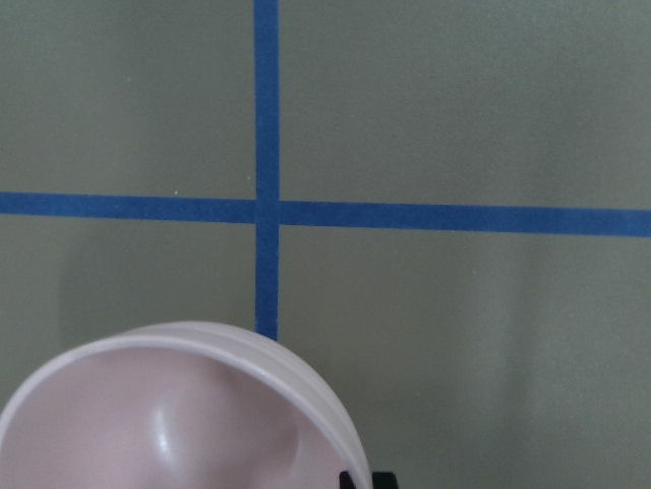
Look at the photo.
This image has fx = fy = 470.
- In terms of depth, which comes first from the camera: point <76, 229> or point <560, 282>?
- point <560, 282>
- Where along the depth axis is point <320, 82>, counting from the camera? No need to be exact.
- 18 cm
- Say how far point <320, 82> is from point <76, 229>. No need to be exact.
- 12 cm
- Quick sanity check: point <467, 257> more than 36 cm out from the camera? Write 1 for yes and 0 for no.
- 0
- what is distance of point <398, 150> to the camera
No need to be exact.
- 18 cm
